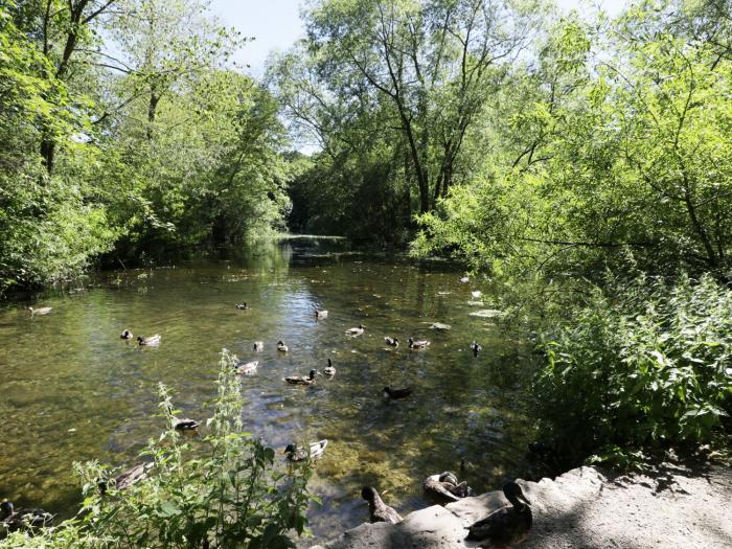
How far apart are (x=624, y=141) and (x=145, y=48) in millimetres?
23144

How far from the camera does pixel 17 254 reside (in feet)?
42.9

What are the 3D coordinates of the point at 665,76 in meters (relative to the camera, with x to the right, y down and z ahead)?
(5.37, -3.54, 7.37)

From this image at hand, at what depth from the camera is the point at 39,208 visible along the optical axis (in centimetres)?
1289

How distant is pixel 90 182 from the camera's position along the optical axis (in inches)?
758

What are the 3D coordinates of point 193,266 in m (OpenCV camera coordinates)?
(-11.21, -0.54, 26.77)

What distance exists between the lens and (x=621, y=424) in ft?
15.2

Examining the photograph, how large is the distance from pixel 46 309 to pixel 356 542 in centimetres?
1459

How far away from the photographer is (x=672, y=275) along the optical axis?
7.32 metres

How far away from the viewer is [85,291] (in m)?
17.5

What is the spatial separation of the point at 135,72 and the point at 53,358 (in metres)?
10.3

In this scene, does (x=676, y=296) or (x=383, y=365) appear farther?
(x=383, y=365)

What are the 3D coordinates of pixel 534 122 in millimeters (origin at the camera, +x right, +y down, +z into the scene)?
(4095, -3676, 9961)

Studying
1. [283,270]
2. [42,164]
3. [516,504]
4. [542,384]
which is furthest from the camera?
[283,270]

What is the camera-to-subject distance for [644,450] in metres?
4.56

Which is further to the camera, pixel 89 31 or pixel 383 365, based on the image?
pixel 89 31

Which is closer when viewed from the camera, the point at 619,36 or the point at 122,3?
the point at 619,36

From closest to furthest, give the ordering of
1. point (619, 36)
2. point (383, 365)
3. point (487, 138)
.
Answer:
point (619, 36) → point (383, 365) → point (487, 138)

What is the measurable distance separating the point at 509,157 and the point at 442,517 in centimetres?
1662

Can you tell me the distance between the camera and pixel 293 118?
147 feet

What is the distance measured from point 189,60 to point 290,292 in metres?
10.2

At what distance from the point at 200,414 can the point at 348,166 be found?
115 feet

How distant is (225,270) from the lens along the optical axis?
25578 millimetres
